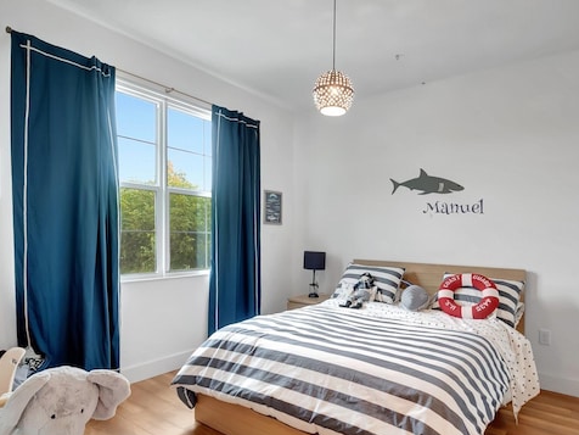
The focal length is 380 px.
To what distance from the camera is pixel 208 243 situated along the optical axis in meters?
3.74

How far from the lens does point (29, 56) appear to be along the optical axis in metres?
2.49

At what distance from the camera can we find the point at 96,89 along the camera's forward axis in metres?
2.79

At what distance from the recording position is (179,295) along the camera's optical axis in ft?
11.3

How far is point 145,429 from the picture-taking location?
2388mm

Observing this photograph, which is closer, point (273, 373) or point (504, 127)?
point (273, 373)

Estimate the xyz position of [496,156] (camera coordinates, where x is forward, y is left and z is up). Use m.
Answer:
(3.27, -1.85, 0.54)

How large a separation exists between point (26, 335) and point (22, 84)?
1.56 metres

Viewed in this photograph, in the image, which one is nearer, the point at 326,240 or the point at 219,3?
the point at 219,3

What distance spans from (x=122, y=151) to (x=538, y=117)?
136 inches

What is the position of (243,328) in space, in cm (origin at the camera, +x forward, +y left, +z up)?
(247, 29, -72)

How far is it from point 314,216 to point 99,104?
2.50 metres

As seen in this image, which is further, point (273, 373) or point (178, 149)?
point (178, 149)

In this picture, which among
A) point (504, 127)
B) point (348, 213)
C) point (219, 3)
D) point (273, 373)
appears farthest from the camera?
point (348, 213)

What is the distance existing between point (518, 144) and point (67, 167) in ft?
11.6

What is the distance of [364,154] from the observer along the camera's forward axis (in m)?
4.10

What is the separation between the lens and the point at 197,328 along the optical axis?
3.59 metres

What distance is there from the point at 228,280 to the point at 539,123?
3.10 m

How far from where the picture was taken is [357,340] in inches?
86.5

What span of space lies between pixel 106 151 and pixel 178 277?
4.00 ft

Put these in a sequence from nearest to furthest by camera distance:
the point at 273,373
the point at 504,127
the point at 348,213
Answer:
1. the point at 273,373
2. the point at 504,127
3. the point at 348,213

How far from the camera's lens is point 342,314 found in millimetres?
2903

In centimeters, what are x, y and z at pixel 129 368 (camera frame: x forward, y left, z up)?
(306, 127, -120)
